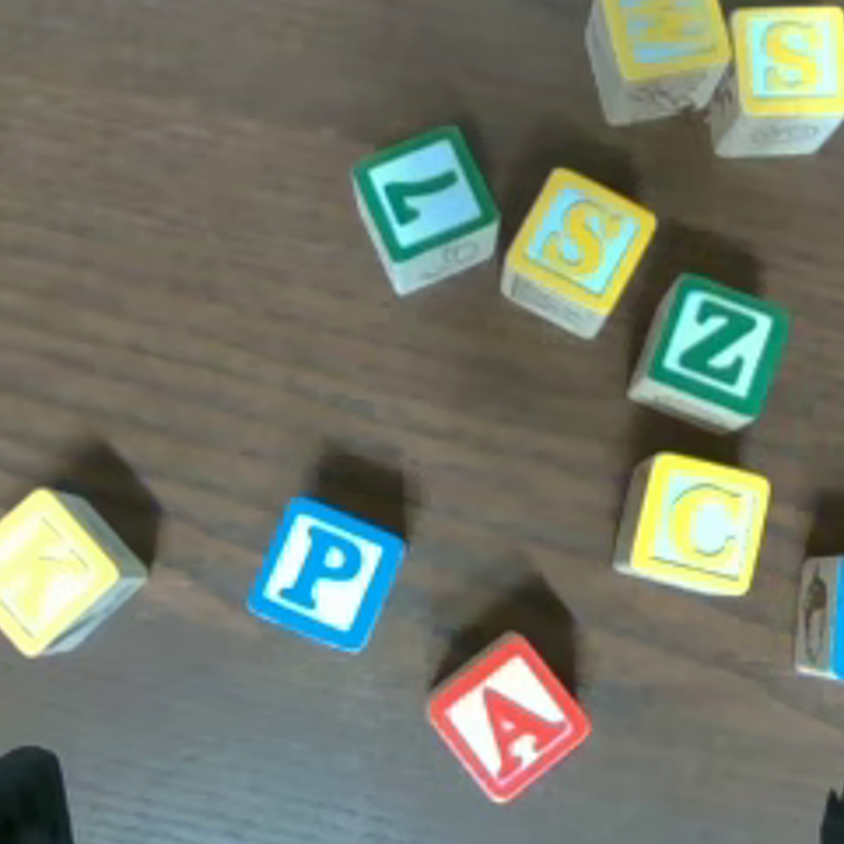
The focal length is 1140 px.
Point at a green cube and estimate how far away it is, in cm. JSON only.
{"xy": [705, 365], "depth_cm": 28.6}
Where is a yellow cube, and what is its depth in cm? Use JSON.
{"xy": [698, 502], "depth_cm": 28.0}
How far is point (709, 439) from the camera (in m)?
0.31
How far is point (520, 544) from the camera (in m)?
0.31
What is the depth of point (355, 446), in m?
0.31
